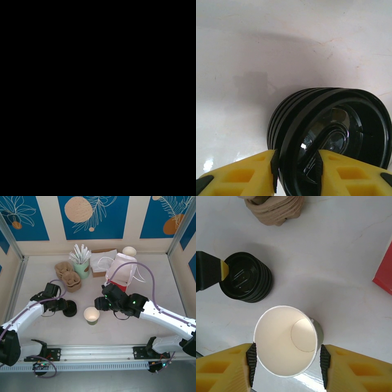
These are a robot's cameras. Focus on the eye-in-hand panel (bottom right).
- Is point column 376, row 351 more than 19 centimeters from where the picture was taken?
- yes
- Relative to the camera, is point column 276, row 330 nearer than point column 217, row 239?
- yes
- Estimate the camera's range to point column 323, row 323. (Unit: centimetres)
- approximately 29.4 centimeters
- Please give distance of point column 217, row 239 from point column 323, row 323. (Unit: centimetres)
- approximately 36.5 centimeters
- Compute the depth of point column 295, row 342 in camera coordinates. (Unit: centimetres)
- approximately 30.3 centimeters
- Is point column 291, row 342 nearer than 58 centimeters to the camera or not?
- yes
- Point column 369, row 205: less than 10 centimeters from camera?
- no
